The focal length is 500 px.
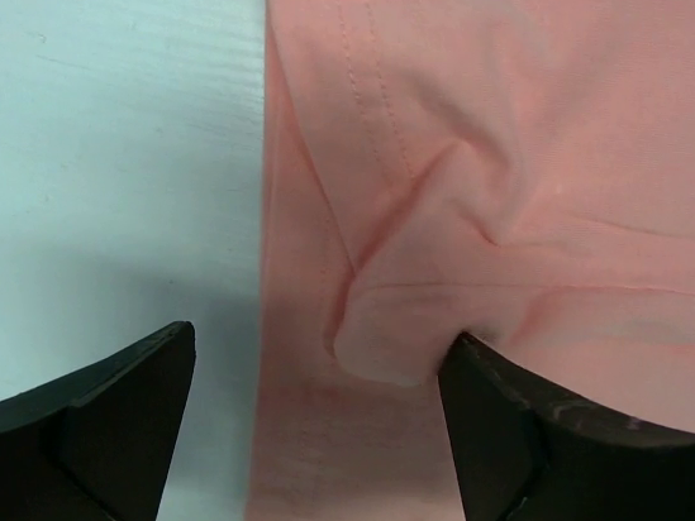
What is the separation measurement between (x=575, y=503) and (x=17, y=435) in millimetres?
76

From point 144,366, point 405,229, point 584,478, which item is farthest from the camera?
point 405,229

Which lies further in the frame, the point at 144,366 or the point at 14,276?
the point at 14,276

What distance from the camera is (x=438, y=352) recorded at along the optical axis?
0.15m

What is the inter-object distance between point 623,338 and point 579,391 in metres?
0.02

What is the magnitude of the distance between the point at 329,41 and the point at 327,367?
9.6cm

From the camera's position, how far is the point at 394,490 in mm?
168

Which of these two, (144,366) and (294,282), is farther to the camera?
(294,282)

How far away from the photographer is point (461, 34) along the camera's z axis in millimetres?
136

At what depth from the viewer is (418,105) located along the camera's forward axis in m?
0.14

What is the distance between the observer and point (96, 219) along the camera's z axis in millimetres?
152

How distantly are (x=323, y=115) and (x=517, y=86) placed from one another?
0.177 ft

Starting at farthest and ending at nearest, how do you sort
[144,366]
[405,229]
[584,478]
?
[405,229], [144,366], [584,478]

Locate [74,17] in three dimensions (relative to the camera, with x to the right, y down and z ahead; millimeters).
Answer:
(-78, -69, 140)

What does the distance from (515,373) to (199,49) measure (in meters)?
0.12

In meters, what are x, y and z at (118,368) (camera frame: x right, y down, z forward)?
(-0.048, 0.023, 0.102)

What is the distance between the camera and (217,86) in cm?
14.3

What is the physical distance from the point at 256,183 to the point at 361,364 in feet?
0.21

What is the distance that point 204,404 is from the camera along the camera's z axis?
16.4cm

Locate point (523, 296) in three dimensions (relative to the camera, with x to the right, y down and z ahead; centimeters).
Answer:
(5.2, 1.1, 14.7)

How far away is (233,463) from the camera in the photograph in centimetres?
16.8

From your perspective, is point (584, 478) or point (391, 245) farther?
point (391, 245)

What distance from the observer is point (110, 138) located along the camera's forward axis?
0.481 ft
